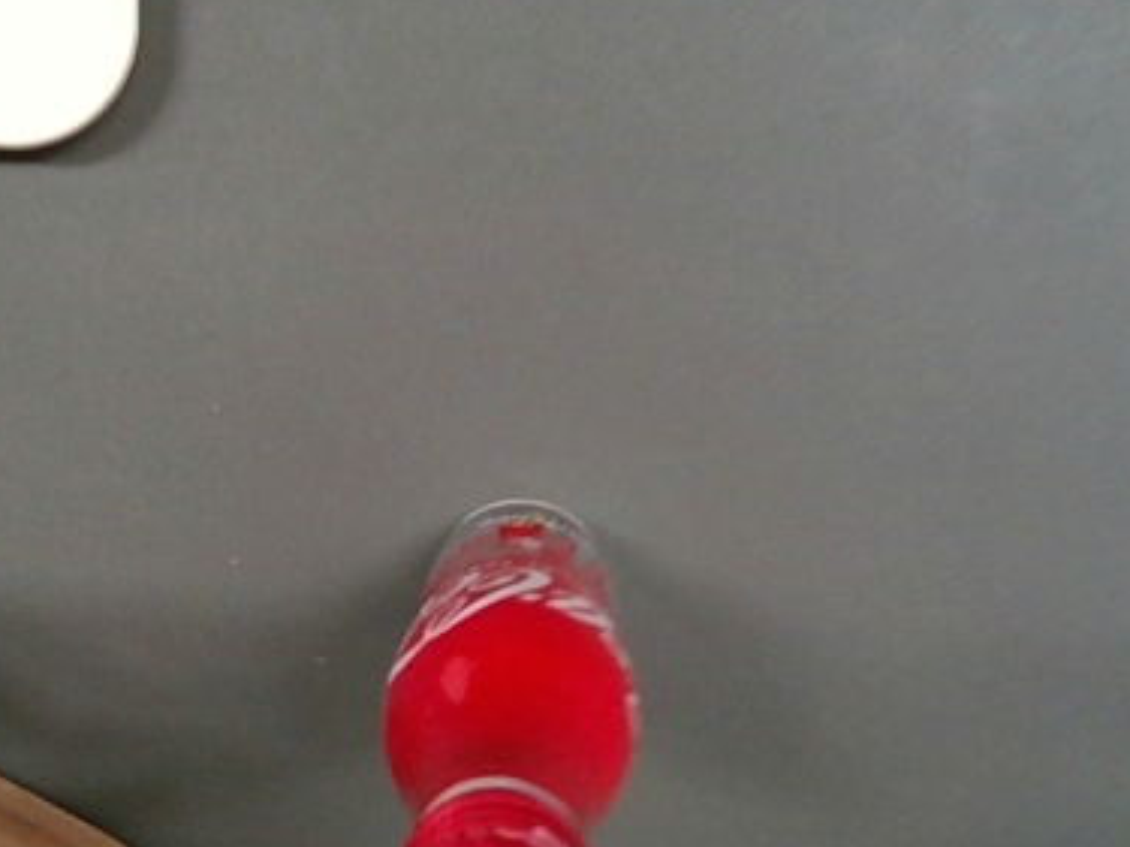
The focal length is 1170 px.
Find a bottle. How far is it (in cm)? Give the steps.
Pixel: (510, 682)
Opposite edges: (387, 756), (631, 756)
Apparent span = 631 - 387 = 244 px
Actual span ~ 4.8 cm
Depth = focal length * actual span / apparent span = 1170 * 4.8 / 244 = 23.0 cm
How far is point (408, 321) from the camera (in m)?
0.334
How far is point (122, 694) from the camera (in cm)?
35.6
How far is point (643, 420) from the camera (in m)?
0.339
